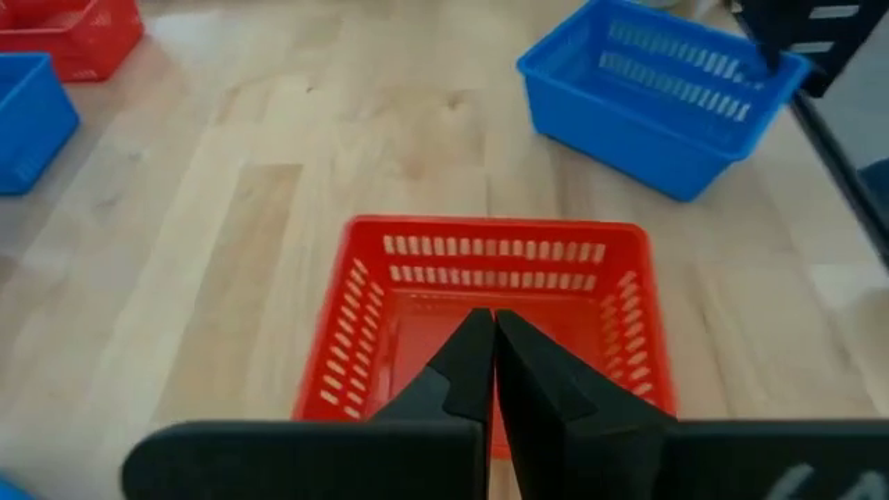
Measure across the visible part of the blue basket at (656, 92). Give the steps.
Actual size: about 15.2 cm
Edges: (521, 58), (760, 134)
Size in the image = sqrt((760 - 521)^2 + (134 - 58)^2) = 251 px
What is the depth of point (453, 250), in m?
0.249
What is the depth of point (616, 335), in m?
0.232
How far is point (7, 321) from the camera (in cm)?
28.7
